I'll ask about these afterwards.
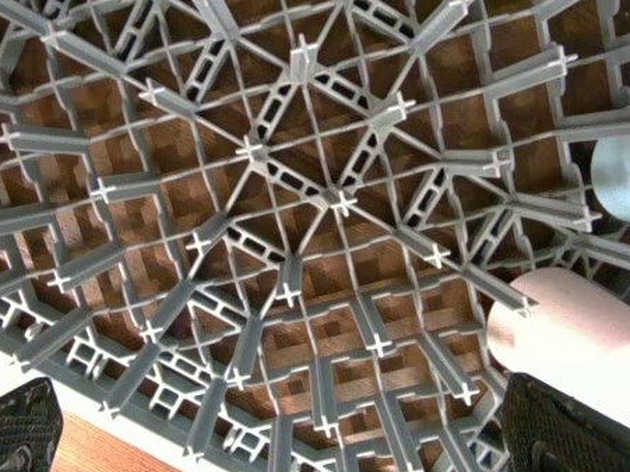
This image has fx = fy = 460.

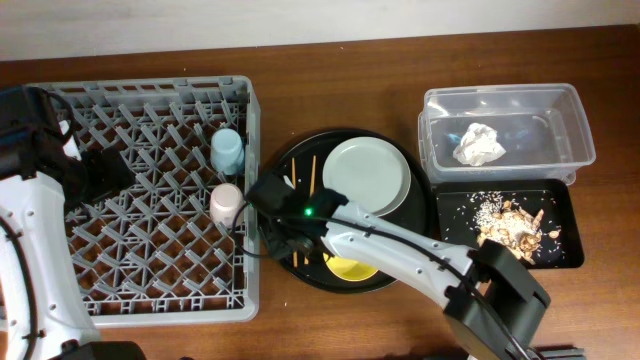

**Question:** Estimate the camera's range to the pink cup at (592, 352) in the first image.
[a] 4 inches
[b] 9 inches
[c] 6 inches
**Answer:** [b] 9 inches

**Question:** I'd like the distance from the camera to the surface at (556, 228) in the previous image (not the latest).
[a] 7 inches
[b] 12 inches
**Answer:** [b] 12 inches

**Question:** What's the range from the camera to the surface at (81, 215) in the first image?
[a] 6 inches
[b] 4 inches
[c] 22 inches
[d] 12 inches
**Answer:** [d] 12 inches

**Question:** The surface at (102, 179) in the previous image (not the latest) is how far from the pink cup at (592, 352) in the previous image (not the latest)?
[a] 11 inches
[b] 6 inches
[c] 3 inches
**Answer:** [a] 11 inches

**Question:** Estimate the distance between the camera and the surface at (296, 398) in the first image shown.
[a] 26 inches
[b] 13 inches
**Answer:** [b] 13 inches

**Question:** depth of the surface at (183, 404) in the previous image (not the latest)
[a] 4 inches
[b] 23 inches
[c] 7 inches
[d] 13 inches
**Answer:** [d] 13 inches

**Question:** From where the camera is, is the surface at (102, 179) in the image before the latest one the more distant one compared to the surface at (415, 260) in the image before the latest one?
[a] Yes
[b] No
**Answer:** [b] No

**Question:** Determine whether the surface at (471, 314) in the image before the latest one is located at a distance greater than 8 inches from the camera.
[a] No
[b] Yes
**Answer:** [b] Yes

